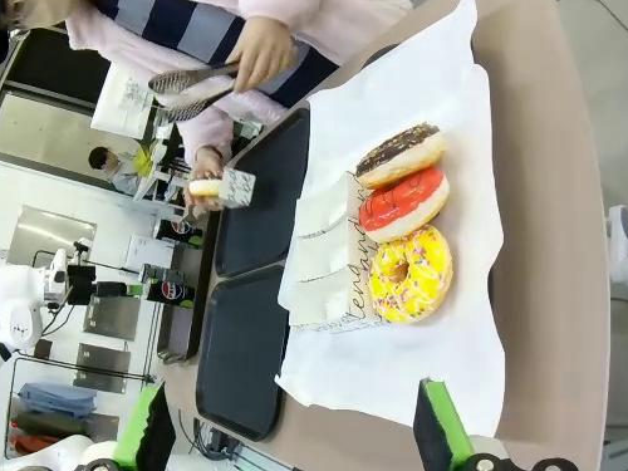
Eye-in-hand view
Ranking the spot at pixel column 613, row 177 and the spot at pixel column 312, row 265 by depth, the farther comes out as the spot at pixel column 613, row 177.
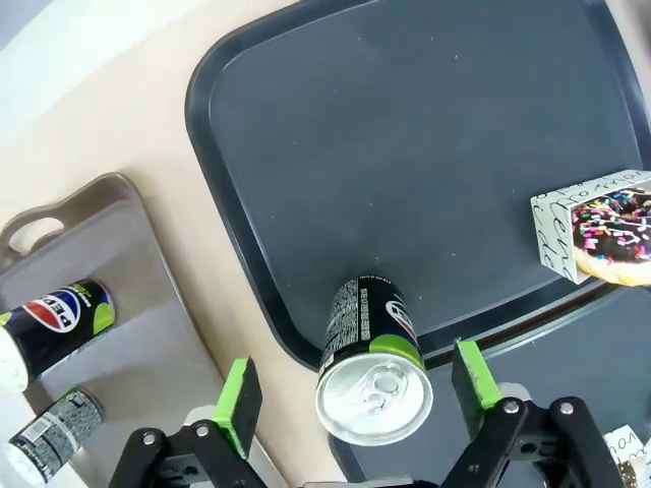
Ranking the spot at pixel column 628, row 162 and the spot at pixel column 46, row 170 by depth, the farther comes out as the spot at pixel column 46, row 170.
